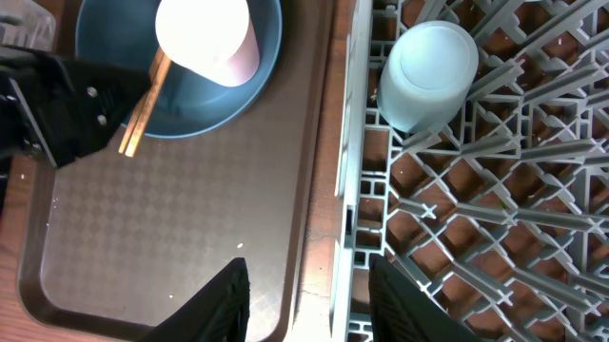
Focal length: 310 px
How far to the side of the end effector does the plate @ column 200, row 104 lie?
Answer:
Should be 10.9 centimetres left.
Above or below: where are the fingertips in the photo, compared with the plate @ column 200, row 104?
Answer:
The fingertips appear below the plate @ column 200, row 104 in the photo.
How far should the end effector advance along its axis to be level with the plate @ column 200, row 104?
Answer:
25.2 centimetres forward.
